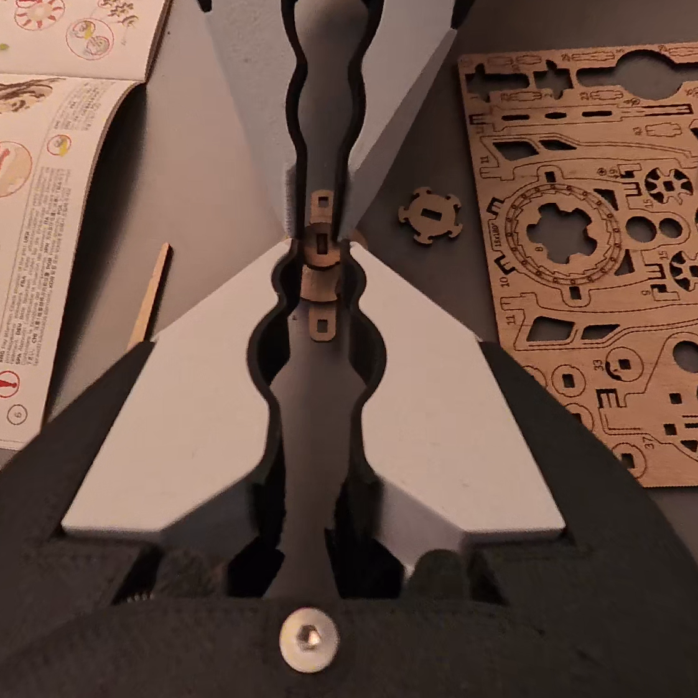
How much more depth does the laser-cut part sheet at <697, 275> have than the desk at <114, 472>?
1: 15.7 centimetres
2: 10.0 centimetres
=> 2
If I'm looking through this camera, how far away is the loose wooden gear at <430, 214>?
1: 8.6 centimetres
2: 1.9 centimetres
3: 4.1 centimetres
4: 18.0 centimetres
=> 4
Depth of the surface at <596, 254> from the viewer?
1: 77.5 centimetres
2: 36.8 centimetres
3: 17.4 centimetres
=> 3
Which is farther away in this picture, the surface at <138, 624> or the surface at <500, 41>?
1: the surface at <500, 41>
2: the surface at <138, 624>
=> 1
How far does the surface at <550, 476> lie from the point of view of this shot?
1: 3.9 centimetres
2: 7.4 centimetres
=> 2
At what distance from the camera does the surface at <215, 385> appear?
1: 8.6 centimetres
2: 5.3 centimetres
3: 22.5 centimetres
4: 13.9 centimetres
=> 1
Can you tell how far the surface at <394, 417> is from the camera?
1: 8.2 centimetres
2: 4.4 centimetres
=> 1
